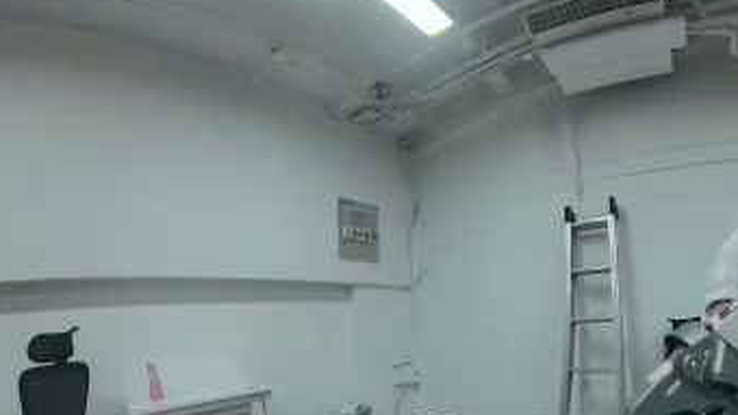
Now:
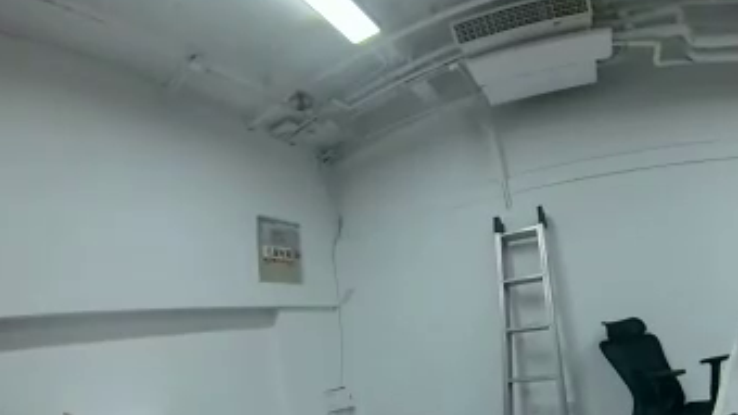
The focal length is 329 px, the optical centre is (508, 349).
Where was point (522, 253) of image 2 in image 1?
[591, 243]
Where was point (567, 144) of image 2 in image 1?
[642, 134]
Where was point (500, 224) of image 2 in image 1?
[571, 214]
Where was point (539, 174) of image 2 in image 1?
[612, 165]
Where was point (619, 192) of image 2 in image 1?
[694, 185]
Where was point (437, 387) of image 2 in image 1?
[499, 371]
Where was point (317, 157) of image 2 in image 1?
[396, 144]
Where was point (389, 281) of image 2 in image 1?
[460, 265]
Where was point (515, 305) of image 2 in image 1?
[581, 295]
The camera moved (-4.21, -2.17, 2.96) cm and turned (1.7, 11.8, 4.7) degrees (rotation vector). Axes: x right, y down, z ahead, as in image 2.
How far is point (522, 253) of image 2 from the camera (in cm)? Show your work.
Same point in image 1: (591, 243)
Lens distortion: small
Without the rotation = (591, 243) rotated by (-1.7, -11.8, -4.7) degrees = (513, 253)
Disparity in x = 513 − 522 = -9 px, too small to triangulate
Depth ≈ 230.2 cm
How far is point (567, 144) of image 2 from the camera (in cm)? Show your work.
Same point in image 1: (642, 134)
Lens distortion: too large to triangulate
Depth ≈ 213.2 cm
